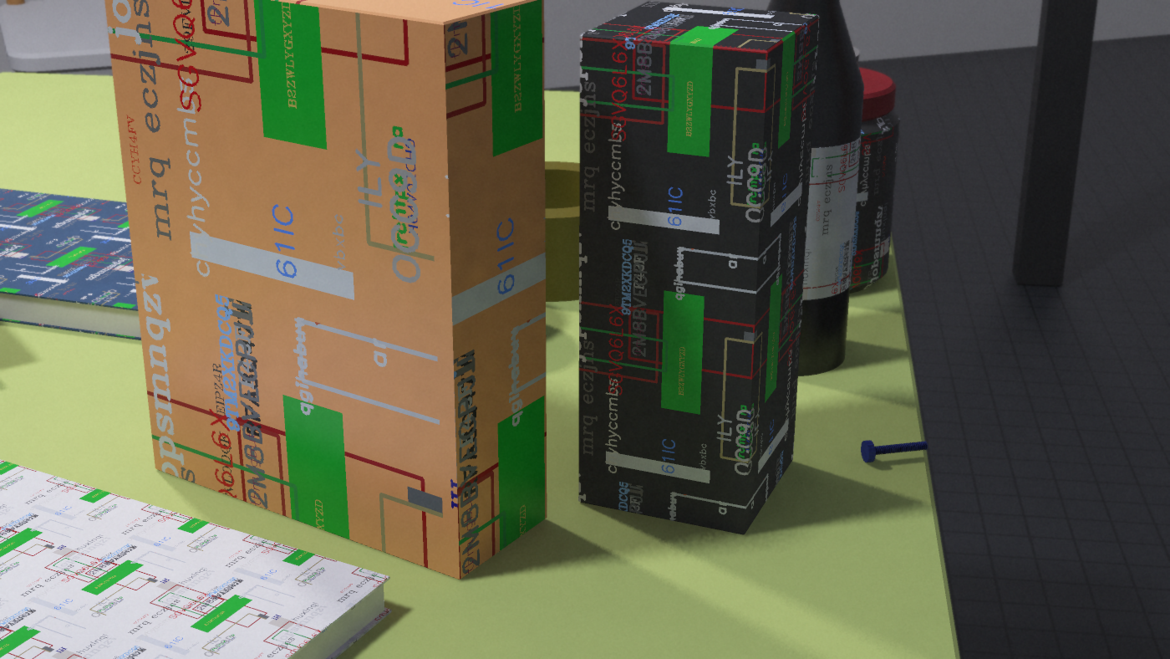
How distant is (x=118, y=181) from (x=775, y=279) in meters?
0.61

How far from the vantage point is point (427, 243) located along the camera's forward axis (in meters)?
0.56

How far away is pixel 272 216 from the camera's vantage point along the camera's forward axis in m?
0.60

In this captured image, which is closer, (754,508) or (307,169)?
(307,169)

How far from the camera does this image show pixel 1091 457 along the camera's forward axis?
210.3 centimetres

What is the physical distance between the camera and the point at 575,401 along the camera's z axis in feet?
2.47

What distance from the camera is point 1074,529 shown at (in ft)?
6.31

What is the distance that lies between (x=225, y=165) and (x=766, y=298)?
0.21m

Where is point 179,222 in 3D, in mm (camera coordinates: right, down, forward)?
(-159, -42, 627)

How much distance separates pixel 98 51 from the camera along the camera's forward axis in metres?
2.25

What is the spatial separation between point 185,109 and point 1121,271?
2.41 meters

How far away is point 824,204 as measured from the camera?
2.461 ft

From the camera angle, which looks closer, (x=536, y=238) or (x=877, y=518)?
(x=536, y=238)

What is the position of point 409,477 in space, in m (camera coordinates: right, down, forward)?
(-0.066, 0.056, 0.600)

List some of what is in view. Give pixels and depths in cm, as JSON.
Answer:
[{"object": "bolt", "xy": [873, 451], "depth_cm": 69.0}]

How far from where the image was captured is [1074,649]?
1685 millimetres

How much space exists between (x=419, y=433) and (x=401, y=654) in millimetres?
81

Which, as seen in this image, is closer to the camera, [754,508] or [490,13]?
[490,13]
